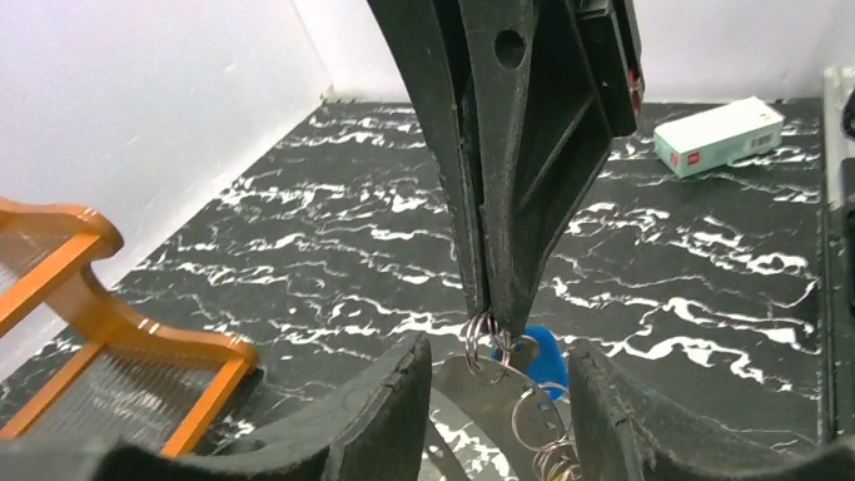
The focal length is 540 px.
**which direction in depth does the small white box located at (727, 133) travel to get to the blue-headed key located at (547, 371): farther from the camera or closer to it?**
Closer

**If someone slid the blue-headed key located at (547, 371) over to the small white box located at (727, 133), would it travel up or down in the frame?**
Up

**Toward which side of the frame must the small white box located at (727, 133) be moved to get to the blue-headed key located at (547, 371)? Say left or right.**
Left

